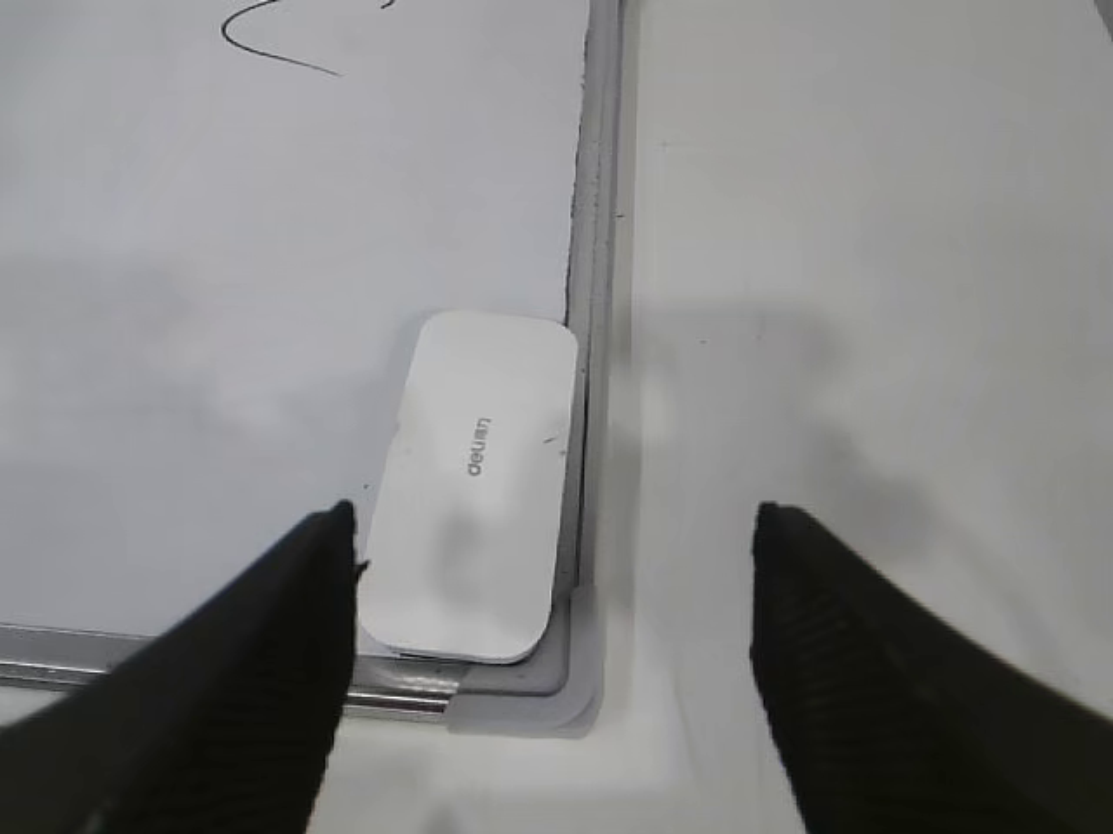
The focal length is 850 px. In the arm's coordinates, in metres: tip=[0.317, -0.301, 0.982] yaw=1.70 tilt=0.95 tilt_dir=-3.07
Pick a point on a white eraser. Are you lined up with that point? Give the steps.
White eraser: at (475, 483)
Spot straight below the gripper: (507, 737)
Error right in the picture ≈ -0.012 m
Error up in the picture ≈ 0.075 m
Picture right, in the arm's axes = (cos(yaw), sin(yaw)) = (cos(1.70), sin(1.70)) = (-0.129, 0.992)
Picture up, in the arm's axes = (-sin(yaw), cos(yaw)) = (-0.992, -0.129)
Move = error right × picture right + error up × picture up = -0.012 × (-0.129, 0.992) + 0.075 × (-0.992, -0.129) = (-0.073, -0.022) m
Target = tip + move = (0.317, -0.301) + (-0.073, -0.022) = (0.244, -0.323) m
Length of the move = √((-0.073)² + (-0.022)²) = 0.076 m
Lined up (within 0.02 m)? 0.076 ≥ 0.02, so no
